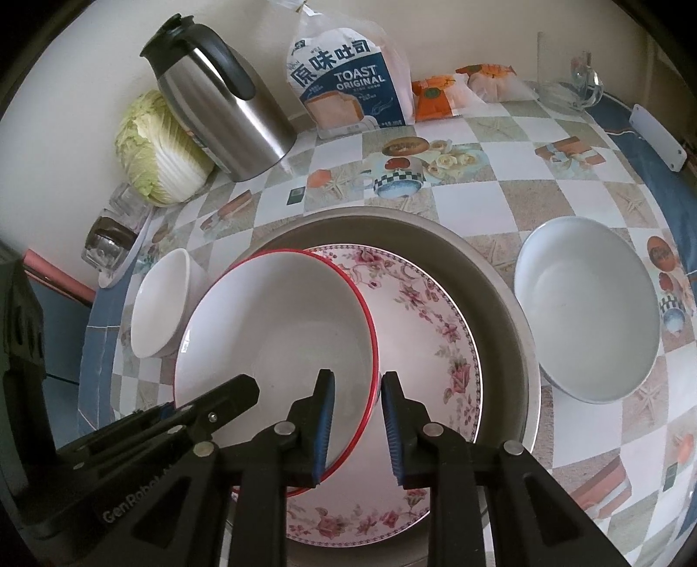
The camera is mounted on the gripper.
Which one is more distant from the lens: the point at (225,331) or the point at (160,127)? point at (160,127)
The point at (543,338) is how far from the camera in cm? 14.2
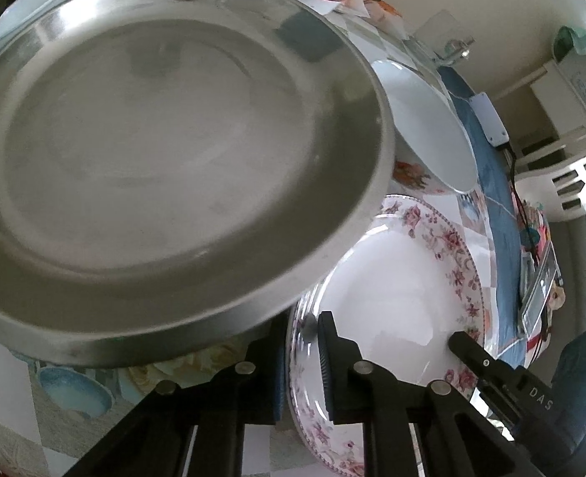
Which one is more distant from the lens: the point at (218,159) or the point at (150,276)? point at (218,159)
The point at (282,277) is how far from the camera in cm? 6.3
